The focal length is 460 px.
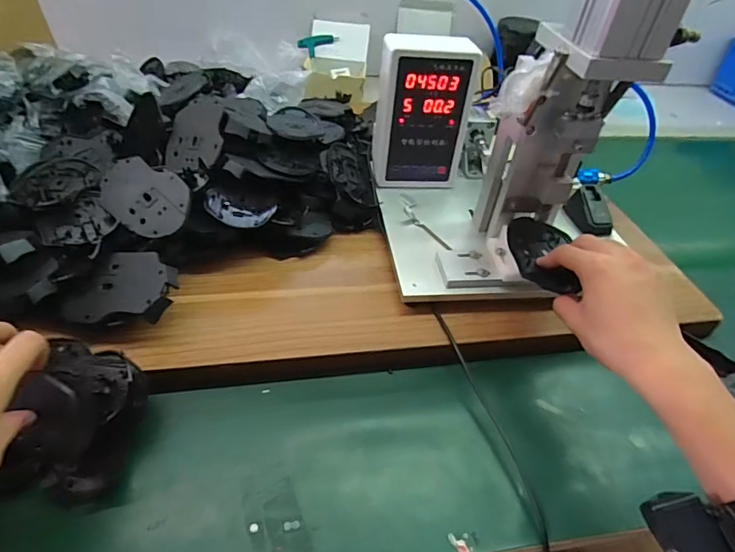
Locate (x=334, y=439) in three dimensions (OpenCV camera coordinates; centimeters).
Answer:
(-3.0, 14.7, 41.9)

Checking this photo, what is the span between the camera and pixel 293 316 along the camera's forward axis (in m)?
0.50

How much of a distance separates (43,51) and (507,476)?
2.659ft

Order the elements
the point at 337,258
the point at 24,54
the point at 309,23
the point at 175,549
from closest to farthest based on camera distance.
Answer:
the point at 175,549
the point at 337,258
the point at 24,54
the point at 309,23

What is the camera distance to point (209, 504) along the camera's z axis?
14.58 inches

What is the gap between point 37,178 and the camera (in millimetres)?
532

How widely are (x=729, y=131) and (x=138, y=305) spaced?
1.34 metres

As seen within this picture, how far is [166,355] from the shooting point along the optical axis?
432 millimetres

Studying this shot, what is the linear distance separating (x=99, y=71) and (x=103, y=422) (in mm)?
515

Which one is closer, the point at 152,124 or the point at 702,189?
the point at 152,124

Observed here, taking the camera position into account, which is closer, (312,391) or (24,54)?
(312,391)

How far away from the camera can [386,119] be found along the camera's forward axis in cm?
56.6

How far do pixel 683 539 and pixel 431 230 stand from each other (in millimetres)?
369

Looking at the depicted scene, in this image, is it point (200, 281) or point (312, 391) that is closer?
point (312, 391)

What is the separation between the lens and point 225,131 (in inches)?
21.30

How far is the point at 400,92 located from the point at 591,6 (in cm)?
23.3

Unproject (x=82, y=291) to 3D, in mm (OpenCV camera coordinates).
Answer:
(-268, 14, 437)

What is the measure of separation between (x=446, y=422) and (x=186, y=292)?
295 mm

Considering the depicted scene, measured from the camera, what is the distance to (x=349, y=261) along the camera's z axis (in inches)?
21.79

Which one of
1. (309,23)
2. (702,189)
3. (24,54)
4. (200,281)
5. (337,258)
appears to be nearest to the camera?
(200,281)

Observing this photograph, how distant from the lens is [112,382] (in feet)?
1.25

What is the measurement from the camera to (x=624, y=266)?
1.198 feet

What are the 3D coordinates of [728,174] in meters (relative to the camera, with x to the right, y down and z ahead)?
(0.931, -0.261, 1.197)
